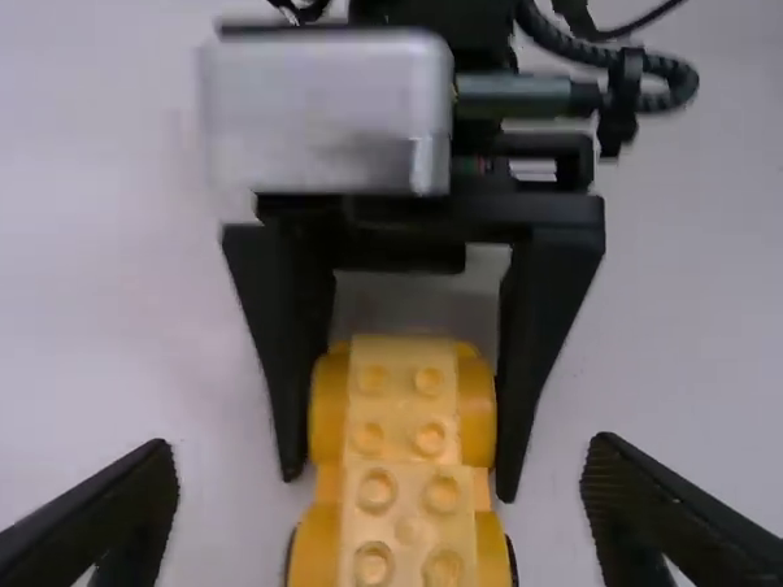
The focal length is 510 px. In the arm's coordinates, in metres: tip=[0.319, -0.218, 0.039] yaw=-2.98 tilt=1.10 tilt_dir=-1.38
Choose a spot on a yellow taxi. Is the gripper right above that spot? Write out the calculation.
Yellow taxi: pixel (407, 399)
Spot straight below the gripper: (391, 508)
Gap right in the picture ≈ 0.005 m
Gap up in the picture ≈ 0.028 m
Picture right, in the arm's axes = (cos(yaw), sin(yaw)) = (cos(-2.98), sin(-2.98)) = (-0.987, -0.161)
Picture up, in the arm's axes = (-sin(yaw), cos(yaw)) = (0.161, -0.987)
Move = gap right × picture right + gap up × picture up = 0.005 × (-0.987, -0.161) + 0.028 × (0.161, -0.987) = (0.000, -0.028) m
New position = tip + move = (0.319, -0.218) + (0.000, -0.028) = (0.319, -0.246) m
Length of the move = √(0.000² + (-0.028)²) = 0.028 m
Lined up (within 0.02 m)? 0.028 ≥ 0.02, so no
